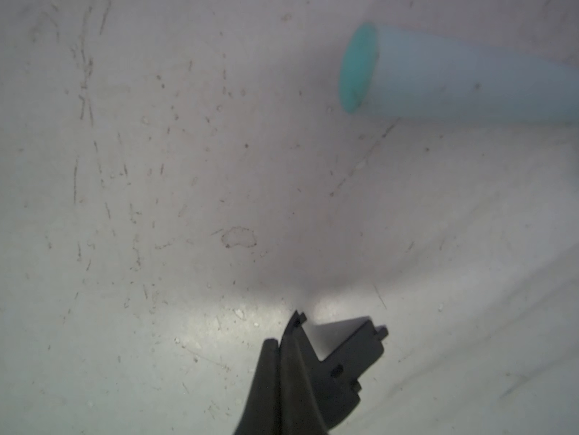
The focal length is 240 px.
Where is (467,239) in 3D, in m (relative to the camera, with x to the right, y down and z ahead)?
(0.083, 0.009, 0.118)

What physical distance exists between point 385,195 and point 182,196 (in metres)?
0.095

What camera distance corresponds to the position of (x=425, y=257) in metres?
0.120

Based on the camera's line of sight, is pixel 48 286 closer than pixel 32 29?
No

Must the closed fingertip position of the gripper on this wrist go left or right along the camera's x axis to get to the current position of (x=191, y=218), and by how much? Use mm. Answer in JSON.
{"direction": "left", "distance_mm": 43}

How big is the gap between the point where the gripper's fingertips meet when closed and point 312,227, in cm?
5.1

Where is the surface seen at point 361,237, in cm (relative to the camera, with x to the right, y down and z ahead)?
(3.4, 0.9, 11.8)

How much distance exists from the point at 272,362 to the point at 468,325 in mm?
105

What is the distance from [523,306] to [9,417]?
0.283 metres

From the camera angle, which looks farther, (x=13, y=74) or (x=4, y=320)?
(x=4, y=320)

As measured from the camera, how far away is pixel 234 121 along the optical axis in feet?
0.353

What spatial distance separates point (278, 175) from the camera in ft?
0.368

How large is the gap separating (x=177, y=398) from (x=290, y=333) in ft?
0.244

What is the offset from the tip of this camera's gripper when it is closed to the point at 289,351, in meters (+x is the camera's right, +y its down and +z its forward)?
(0.004, -0.006, -0.011)

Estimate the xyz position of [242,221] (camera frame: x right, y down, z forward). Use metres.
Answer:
(-0.023, 0.002, 0.116)

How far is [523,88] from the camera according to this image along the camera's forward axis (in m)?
0.085

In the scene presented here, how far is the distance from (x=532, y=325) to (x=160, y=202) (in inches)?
7.45

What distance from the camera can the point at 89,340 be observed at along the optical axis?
0.126 metres

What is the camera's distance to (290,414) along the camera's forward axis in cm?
6.2

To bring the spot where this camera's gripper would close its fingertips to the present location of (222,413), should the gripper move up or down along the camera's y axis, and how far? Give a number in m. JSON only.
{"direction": "down", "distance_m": 0.052}

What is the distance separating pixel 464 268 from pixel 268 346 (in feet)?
0.324

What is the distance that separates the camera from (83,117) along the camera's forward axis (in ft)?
0.347

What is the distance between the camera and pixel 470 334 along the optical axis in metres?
0.127

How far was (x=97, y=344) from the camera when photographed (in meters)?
0.127

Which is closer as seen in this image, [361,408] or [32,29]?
[32,29]
